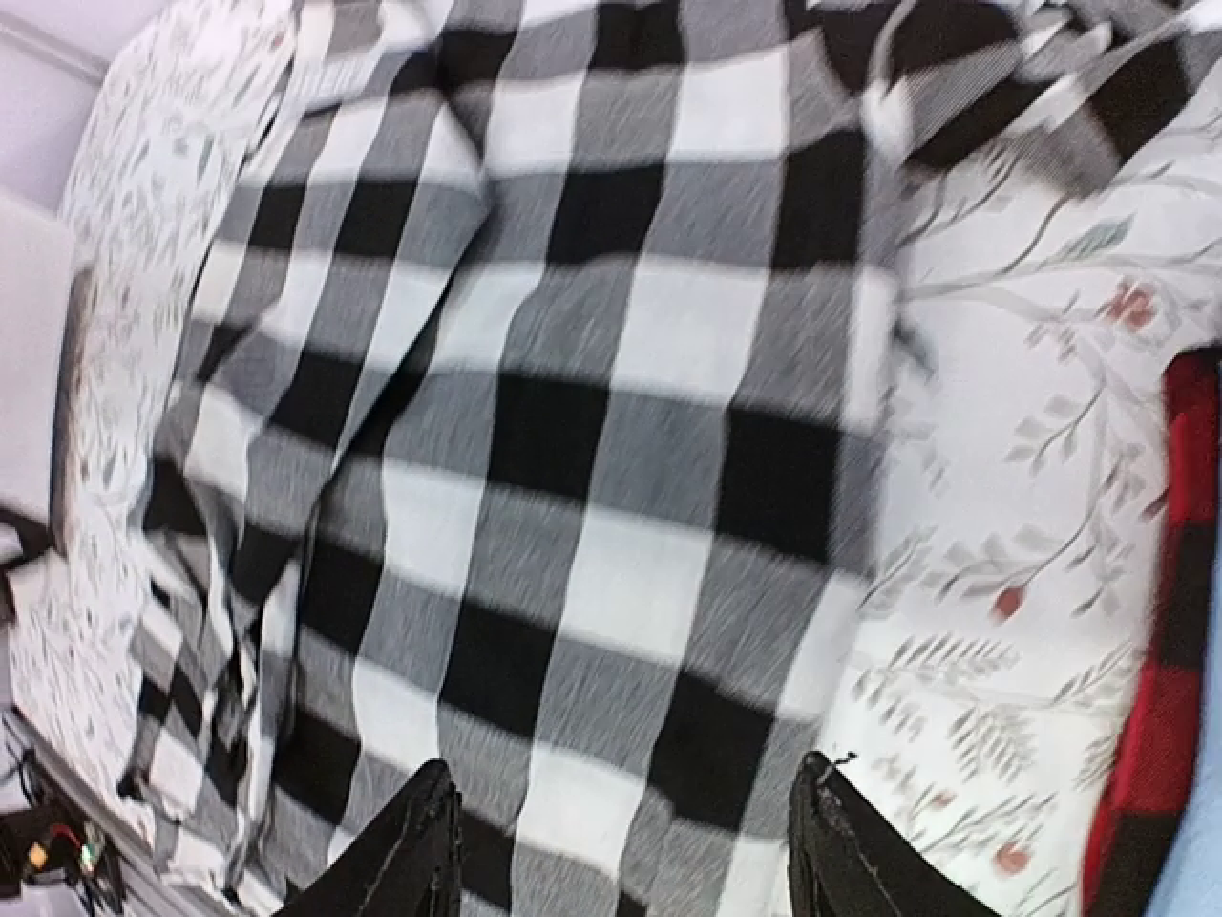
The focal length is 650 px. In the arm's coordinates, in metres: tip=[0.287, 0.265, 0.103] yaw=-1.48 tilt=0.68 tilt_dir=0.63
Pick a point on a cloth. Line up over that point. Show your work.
Cloth: pixel (1117, 835)
Spot straight below the gripper: (734, 685)
Gap right in the image ~ 0.107 m
Gap up in the image ~ -0.047 m
Image right, in the arm's axes = (cos(yaw), sin(yaw)) = (cos(-1.48), sin(-1.48)) = (0.091, -0.996)
Image up, in the arm's axes = (-sin(yaw), cos(yaw)) = (0.996, 0.091)
Move = gap right * image right + gap up * image up = 0.107 * (0.091, -0.996) + (-0.047) * (0.996, 0.091) = (-0.037, -0.111) m
Target = tip + move = (0.287, 0.265) + (-0.037, -0.111) = (0.250, 0.154) m
Length of the move = sqrt((-0.037)**2 + (-0.111)**2) = 0.117 m
Already lined up (within 0.02 m)? 0.117 >= 0.02, so no
